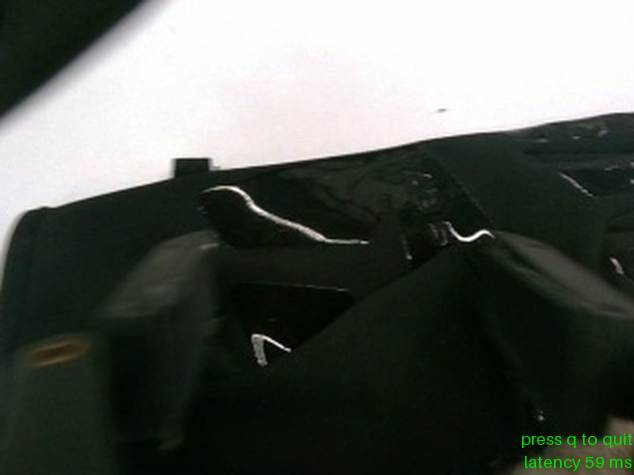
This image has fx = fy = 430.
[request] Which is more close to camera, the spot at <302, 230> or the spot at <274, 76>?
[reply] The closer one is the spot at <302, 230>.
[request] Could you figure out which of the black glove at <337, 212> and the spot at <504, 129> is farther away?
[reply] That's the spot at <504, 129>.
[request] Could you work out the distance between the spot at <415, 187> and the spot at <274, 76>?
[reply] ~6.7 cm
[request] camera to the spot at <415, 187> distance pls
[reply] Approximately 11.3 cm.
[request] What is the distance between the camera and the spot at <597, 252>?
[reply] Close to 10.4 cm.
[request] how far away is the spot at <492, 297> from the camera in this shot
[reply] The depth is 8.8 cm.
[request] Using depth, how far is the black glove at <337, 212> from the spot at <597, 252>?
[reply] It's about 6.3 cm.
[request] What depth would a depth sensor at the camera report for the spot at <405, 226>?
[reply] Somewhere near 10.5 cm.
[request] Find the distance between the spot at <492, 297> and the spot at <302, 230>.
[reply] Estimated: 4.4 cm.
